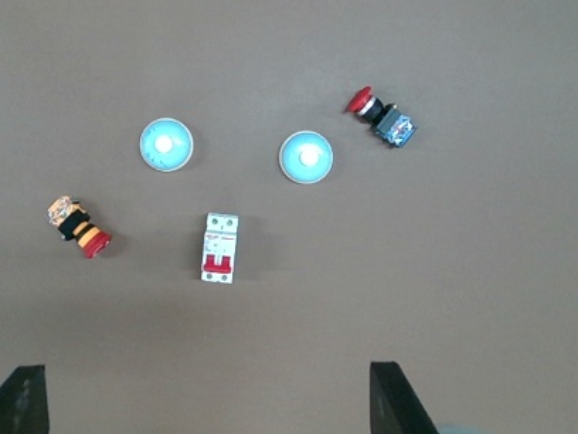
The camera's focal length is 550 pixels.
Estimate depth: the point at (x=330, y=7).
Looks like 65.2 cm.
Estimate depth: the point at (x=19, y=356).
Looks like 67.0 cm.
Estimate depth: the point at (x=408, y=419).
Looks like 12.4 cm.
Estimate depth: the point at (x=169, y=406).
Looks like 69.2 cm.
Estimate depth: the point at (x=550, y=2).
Looks like 67.1 cm.
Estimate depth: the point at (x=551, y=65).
Looks like 68.0 cm.
